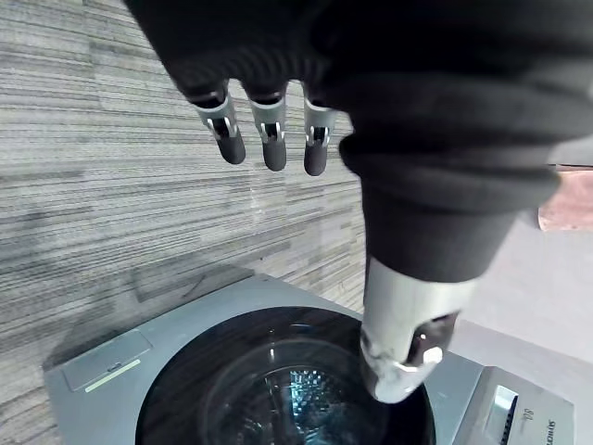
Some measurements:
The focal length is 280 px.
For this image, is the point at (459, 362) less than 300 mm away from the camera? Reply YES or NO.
NO
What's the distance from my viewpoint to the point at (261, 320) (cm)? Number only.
61.7
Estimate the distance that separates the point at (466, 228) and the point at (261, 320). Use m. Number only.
0.612
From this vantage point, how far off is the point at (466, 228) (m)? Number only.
0.049
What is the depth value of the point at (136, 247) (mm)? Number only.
636
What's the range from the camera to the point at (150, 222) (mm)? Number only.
649
